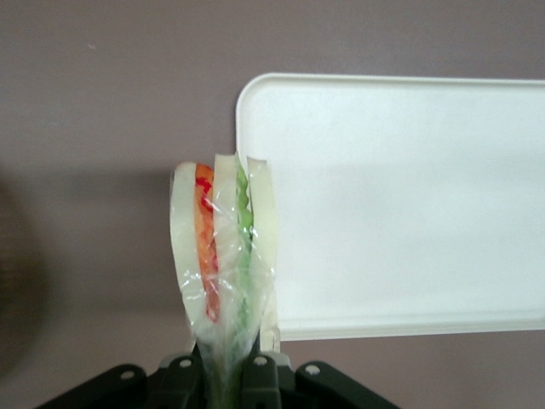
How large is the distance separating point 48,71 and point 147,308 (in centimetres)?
24.2

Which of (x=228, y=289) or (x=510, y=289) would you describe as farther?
(x=510, y=289)

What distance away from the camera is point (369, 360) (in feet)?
1.245

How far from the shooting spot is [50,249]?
12.75 inches

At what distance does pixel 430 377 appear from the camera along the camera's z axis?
39.1 cm

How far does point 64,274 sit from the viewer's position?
33.0 cm

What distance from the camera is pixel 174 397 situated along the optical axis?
90 millimetres

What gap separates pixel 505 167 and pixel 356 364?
0.269 meters

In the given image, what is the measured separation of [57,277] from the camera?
0.330m

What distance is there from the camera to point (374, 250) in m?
0.352

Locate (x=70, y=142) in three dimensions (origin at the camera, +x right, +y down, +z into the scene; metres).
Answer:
(-0.190, -0.061, 0.305)

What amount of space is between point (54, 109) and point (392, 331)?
41.1 cm

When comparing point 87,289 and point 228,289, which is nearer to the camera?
point 228,289

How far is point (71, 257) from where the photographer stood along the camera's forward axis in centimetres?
32.7

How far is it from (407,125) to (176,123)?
0.224m

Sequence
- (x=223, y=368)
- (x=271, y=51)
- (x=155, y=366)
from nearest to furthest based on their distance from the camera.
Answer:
(x=223, y=368)
(x=271, y=51)
(x=155, y=366)

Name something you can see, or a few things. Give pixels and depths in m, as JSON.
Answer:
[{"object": "wrapped sandwich", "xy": [223, 256], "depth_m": 0.139}, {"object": "tray", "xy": [400, 205], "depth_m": 0.344}]

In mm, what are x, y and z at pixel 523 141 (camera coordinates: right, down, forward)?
(257, -69, 340)
